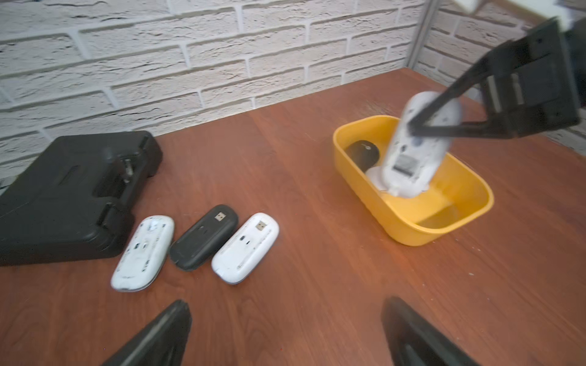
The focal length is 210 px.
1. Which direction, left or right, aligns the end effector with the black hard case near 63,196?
Left.
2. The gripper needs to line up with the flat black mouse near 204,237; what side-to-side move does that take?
Left 0.126m.
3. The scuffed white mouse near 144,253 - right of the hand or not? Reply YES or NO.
NO.
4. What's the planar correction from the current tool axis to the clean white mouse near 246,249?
Left 0.062m, down 0.120m.
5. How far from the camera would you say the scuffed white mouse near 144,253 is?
About 0.295m.
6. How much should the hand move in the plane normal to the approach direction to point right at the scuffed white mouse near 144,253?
Left 0.208m, down 0.125m.
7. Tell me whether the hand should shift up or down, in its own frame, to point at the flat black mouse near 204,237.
Down.
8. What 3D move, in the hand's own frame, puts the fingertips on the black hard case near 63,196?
Left 0.342m, down 0.064m, forward 0.210m.
